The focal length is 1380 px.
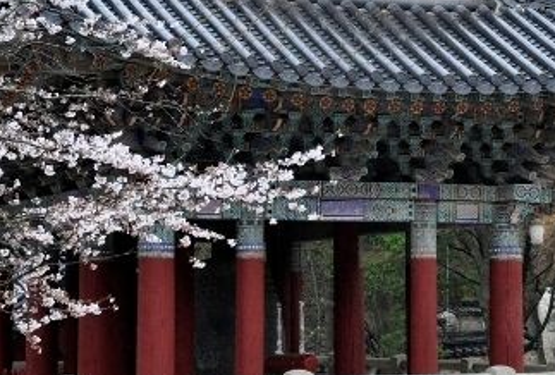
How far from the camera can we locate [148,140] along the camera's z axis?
1389cm

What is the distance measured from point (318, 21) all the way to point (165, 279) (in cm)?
345

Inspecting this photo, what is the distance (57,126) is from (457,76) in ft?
13.1

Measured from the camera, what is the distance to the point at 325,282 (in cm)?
3258

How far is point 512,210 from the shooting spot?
1549cm

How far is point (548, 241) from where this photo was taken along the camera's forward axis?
967 inches

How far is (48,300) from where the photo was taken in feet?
47.6

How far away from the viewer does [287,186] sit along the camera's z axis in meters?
14.6

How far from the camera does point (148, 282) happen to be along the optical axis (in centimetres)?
1398

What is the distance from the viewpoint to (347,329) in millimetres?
17080

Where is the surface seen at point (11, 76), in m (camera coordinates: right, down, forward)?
(-2.37, -1.00, 12.62)

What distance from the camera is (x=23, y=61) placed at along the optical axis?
12127mm

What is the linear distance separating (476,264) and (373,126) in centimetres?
1569

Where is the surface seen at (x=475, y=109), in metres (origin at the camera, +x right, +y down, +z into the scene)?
(2.04, -0.81, 14.14)

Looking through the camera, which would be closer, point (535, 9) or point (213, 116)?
point (213, 116)

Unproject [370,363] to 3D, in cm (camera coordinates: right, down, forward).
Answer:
(136, 258, 2027)

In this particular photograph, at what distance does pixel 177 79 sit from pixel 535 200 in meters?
4.80

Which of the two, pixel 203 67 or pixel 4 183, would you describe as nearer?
pixel 203 67

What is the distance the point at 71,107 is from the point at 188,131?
1362mm

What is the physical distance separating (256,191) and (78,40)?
2.60m
